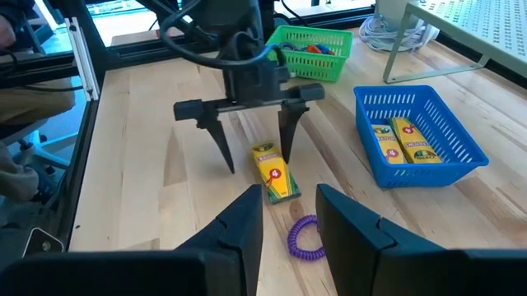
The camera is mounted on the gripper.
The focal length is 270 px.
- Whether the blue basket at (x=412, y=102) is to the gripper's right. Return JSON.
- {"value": true}
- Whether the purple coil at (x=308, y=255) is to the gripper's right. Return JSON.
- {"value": true}
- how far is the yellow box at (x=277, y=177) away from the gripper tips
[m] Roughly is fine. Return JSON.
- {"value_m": 0.21}
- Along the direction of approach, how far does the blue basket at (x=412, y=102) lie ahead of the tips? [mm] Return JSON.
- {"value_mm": 294}
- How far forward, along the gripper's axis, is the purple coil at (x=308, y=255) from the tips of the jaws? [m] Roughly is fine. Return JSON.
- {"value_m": 0.12}
